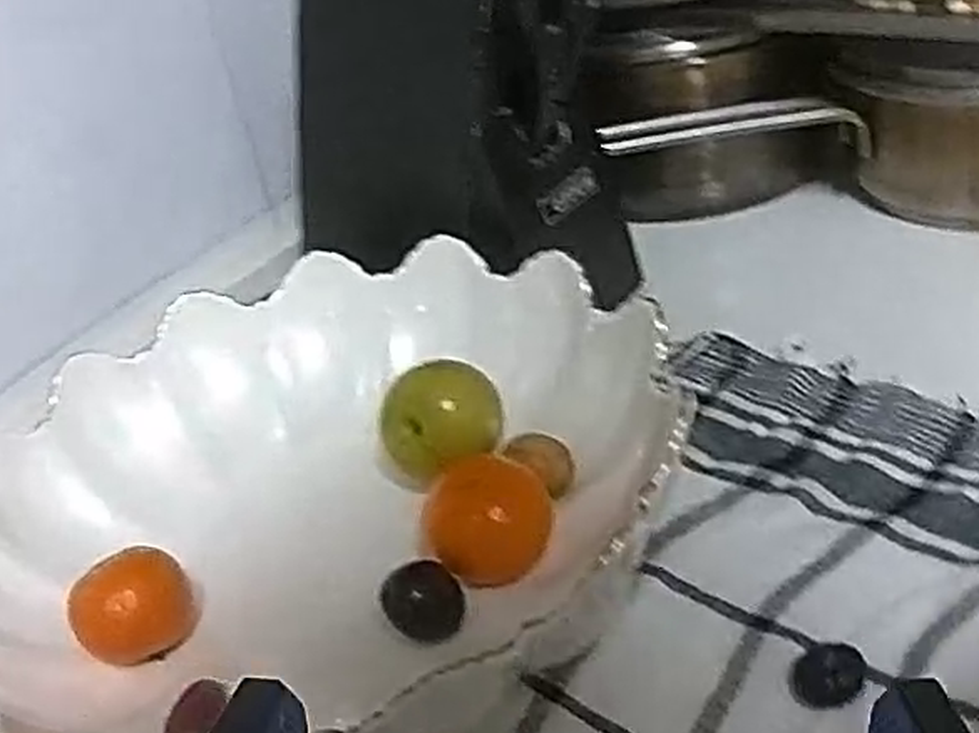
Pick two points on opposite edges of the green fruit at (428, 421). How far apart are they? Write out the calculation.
True size ≈ 5.0 cm
Edge pixels: (382, 449), (494, 383)
Apparent size = √((494 − 382)² + (449 − 383)²) = 130 px
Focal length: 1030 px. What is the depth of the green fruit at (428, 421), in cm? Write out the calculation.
Distance from the camera = focal length × true size / apparent size = 1030 × 5.0 / 130 = 39.6 cm
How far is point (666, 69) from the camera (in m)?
0.530
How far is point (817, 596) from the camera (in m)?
0.334
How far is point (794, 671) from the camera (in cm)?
30.0
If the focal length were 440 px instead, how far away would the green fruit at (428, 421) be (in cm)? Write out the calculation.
Distance from the camera = focal length × true size / apparent size = 440 × 5.0 / 130 = 16.9 cm
